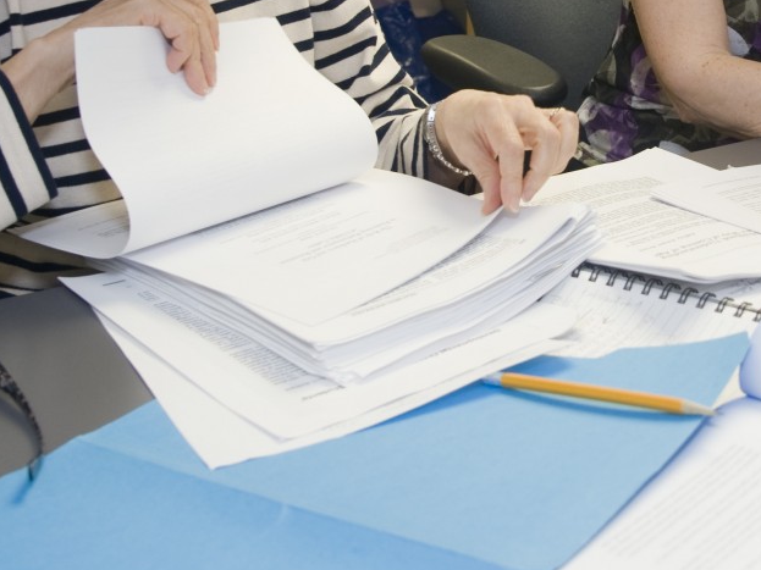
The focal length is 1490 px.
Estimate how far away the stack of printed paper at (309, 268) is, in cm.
91.2
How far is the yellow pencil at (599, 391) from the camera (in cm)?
77.5
